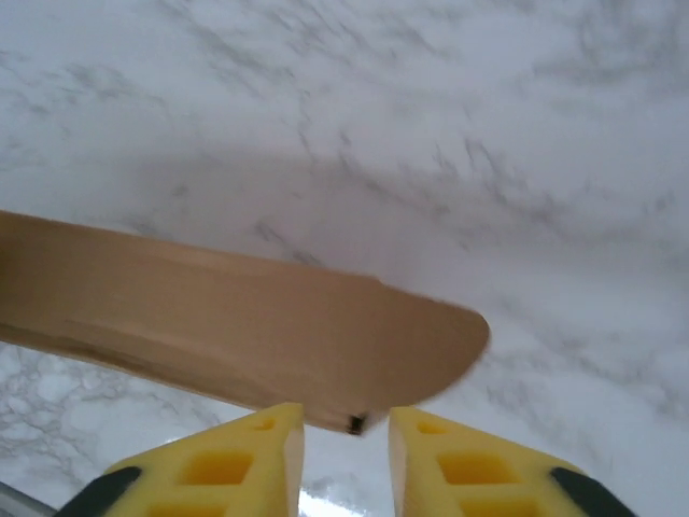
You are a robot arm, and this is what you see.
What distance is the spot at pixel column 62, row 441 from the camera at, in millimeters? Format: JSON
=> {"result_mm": 343}
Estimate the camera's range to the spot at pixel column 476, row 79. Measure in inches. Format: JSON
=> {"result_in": 13.4}
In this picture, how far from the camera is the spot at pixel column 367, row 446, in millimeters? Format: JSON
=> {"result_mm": 299}
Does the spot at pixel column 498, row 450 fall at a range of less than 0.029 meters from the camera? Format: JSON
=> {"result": false}
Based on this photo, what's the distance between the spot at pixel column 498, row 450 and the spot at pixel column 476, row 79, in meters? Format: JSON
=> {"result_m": 0.334}
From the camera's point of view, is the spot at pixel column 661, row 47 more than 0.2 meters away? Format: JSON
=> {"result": true}
